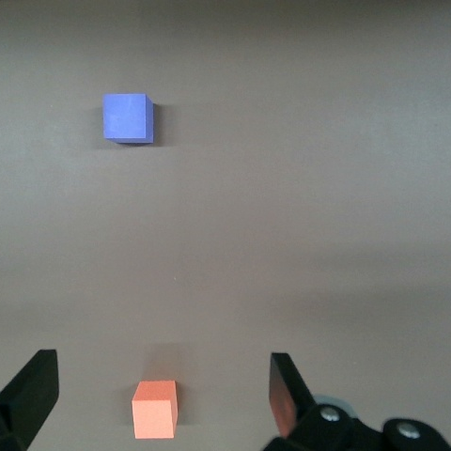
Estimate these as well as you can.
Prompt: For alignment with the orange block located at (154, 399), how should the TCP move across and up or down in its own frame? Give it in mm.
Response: Left by 42 mm and down by 252 mm.

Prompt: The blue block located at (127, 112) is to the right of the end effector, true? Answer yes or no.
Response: No.

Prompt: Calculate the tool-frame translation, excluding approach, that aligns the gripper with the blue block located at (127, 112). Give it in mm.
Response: Left by 74 mm and up by 177 mm.

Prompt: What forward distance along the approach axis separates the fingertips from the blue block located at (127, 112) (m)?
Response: Around 0.359 m.

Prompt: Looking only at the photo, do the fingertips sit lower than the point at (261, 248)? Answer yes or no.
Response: Yes.

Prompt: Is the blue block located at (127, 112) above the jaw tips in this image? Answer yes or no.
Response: Yes.

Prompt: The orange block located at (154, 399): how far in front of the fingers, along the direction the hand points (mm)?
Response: Around 369 mm.

